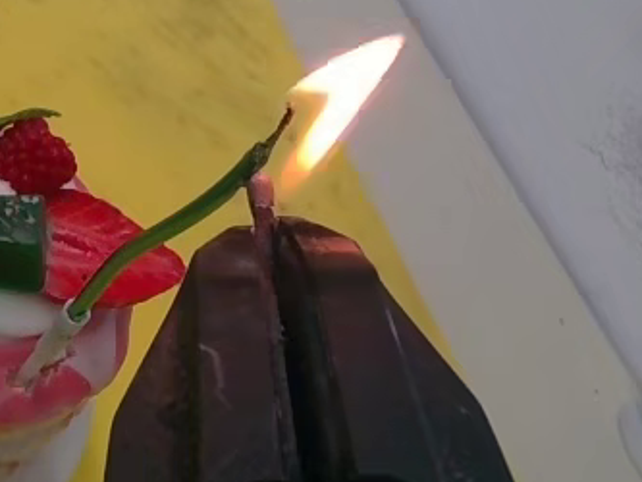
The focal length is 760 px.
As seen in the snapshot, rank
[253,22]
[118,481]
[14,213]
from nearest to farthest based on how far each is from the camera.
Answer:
1. [118,481]
2. [14,213]
3. [253,22]

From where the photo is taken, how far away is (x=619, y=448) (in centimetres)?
52.2

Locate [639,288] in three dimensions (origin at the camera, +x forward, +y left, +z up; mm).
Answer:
(617, -238, -34)

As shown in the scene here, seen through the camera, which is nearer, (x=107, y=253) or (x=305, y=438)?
(x=305, y=438)

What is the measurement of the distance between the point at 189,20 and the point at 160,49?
47 mm

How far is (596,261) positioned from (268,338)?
60.7 centimetres

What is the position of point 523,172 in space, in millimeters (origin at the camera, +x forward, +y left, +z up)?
(677, -171, 61)

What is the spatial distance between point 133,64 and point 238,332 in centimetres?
31.4

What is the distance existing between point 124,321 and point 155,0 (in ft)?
0.930

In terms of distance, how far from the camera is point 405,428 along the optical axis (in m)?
0.067

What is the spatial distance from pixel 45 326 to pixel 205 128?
232mm

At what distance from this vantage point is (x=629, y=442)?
53.3cm

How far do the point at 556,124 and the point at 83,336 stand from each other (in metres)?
0.575

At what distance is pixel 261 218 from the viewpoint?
0.320 feet

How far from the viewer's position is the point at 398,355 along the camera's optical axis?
0.073 meters

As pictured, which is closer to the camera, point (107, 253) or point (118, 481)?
point (118, 481)

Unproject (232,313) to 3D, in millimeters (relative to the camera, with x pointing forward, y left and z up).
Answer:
(73, 9, -7)

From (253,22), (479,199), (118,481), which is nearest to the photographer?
(118,481)

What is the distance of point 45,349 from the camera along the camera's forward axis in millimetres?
143

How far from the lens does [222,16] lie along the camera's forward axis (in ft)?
1.477

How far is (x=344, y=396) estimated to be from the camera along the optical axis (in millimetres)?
68

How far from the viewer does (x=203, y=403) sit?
0.064 metres

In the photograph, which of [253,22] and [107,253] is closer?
[107,253]
